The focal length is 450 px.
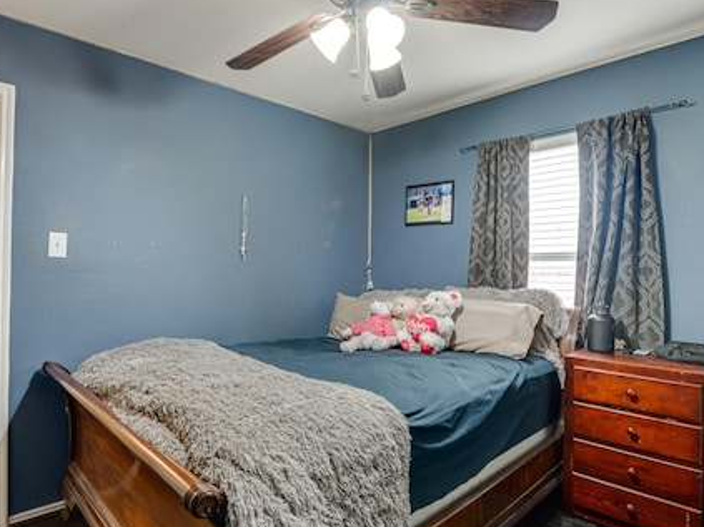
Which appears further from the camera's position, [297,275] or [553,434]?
[297,275]

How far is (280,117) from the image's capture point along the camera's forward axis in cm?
320

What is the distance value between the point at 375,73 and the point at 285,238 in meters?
1.50

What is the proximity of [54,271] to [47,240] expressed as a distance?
0.53ft

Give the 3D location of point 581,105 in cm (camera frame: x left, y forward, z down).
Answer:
(-136, 276, -94)

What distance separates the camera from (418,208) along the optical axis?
3.52m

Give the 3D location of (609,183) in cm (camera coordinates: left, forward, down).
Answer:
(-142, 258, -44)

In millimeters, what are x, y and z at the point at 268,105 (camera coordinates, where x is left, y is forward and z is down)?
(598, 3119, -1122)

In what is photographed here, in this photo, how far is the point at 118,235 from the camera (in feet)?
7.76

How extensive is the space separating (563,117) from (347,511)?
8.58ft

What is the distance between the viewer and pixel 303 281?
3.34 m

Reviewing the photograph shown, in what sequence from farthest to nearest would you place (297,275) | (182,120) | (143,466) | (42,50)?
(297,275) > (182,120) > (42,50) > (143,466)

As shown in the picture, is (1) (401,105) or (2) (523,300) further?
(1) (401,105)

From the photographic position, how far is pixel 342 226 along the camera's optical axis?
3.65 metres

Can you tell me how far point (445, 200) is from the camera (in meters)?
3.36

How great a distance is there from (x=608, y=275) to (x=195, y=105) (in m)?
2.59

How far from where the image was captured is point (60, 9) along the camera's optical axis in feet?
6.48

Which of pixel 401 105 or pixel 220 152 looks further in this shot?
pixel 401 105

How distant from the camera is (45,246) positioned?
2.11m

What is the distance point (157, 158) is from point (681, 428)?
9.49 ft

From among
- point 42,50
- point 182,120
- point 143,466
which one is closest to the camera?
point 143,466

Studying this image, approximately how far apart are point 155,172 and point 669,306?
289cm

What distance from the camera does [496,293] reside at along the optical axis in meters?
2.80
